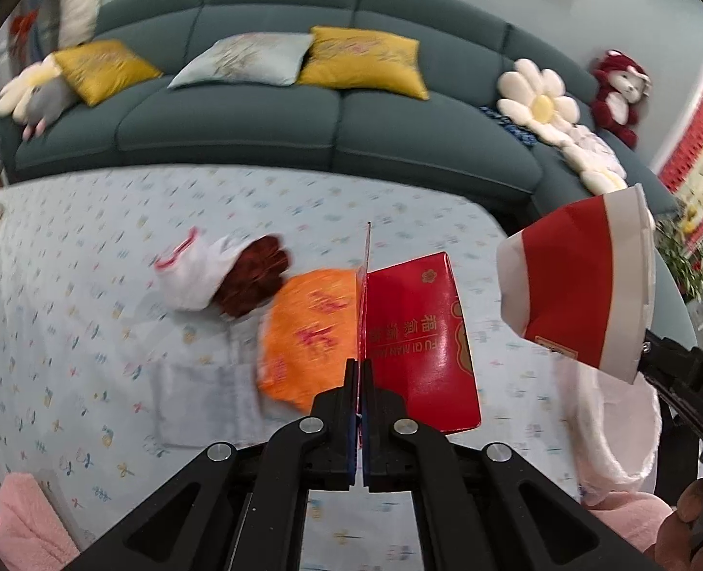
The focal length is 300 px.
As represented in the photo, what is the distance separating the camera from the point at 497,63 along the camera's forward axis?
0.99 metres

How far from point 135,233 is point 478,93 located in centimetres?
136.5

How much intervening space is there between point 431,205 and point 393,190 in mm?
64

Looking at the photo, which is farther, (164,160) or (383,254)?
(164,160)

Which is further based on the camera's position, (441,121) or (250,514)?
(441,121)

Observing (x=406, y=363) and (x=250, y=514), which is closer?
(x=250, y=514)

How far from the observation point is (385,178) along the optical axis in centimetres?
83.4

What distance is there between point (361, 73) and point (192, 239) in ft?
2.83

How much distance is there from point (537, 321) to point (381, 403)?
9.5cm

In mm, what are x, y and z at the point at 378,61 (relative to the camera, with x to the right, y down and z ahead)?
(83, -740, 777)

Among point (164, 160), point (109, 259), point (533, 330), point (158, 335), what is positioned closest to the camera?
point (533, 330)

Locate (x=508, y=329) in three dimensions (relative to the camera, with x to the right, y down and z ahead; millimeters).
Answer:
(190, 53, 325)

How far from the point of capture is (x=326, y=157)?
0.78 metres

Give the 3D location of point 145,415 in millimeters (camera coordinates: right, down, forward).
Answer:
(-182, 113, 198)

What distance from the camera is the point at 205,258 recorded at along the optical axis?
23.6 cm

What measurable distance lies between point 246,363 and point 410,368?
17.9 cm

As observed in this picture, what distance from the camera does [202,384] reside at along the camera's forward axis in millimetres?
227

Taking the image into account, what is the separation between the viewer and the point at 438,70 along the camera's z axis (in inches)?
38.91

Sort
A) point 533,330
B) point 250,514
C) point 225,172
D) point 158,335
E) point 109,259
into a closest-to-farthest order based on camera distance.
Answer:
point 250,514 < point 533,330 < point 158,335 < point 109,259 < point 225,172

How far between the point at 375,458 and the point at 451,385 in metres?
0.06

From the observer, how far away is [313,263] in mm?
332

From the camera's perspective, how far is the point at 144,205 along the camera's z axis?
1.115ft

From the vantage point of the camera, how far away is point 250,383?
0.753 feet
